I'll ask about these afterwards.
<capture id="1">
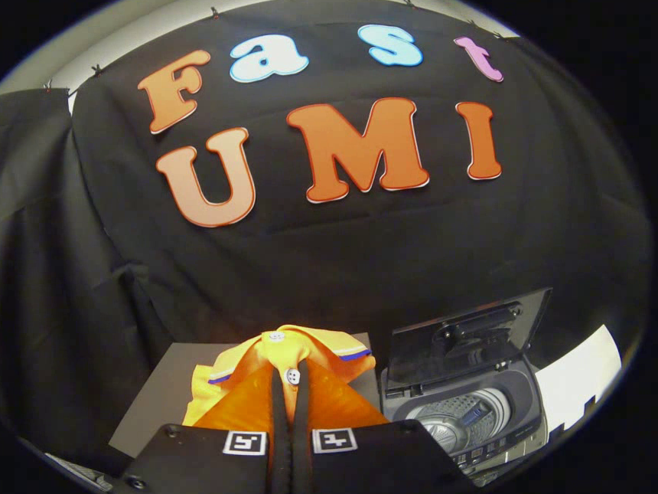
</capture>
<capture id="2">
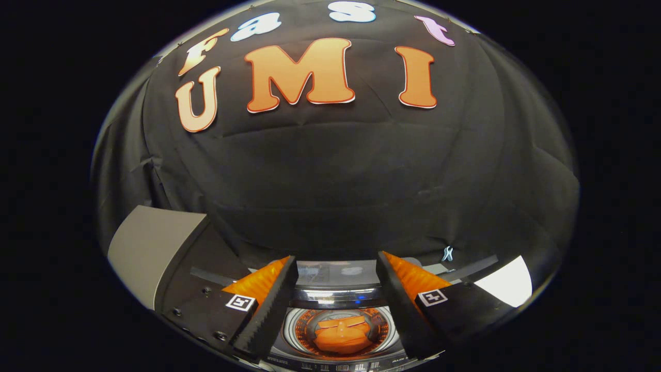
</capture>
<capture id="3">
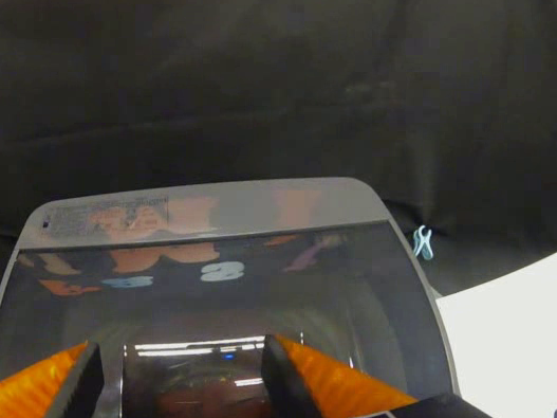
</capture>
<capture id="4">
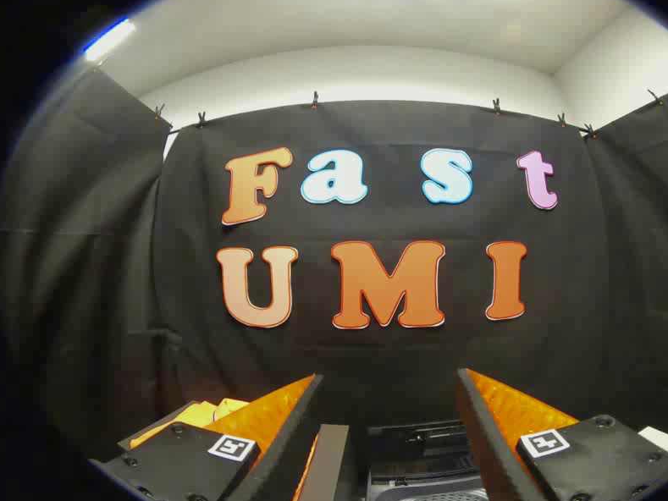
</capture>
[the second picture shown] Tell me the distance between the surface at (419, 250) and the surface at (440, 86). Looks like 113.4 cm.
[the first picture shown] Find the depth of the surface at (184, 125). 55.3 cm.
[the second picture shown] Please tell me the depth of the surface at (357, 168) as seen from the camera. Somewhere near 62.4 cm.
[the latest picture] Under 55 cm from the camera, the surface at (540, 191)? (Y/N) N
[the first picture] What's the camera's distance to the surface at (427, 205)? Roughly 72.3 cm.
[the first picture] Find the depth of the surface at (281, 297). Somewhere near 81.9 cm.
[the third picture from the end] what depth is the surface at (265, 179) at Somewhere near 63.1 cm.
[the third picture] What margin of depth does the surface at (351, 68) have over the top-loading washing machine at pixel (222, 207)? It's 38.1 cm farther away.
